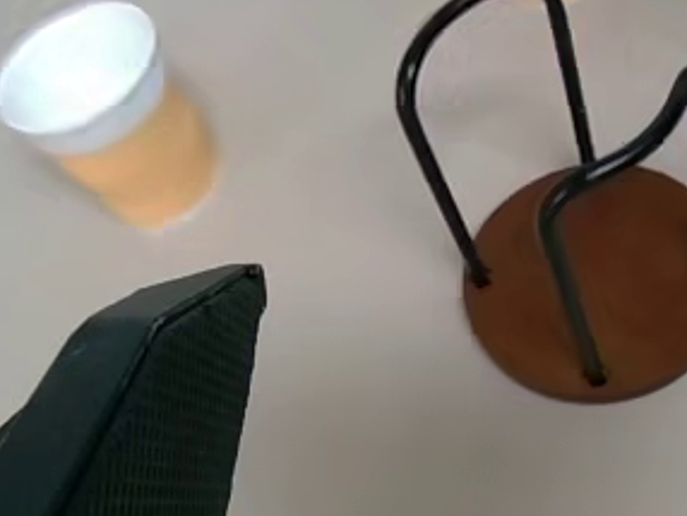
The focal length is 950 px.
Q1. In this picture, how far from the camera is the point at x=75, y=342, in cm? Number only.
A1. 8.0

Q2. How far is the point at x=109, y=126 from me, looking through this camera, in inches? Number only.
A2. 15.7

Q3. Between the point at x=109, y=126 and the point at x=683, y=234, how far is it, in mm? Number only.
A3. 233

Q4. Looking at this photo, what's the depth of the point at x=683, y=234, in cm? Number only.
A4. 35.1

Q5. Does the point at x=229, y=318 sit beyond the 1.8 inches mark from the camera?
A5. yep

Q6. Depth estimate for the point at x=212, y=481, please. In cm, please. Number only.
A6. 8.8

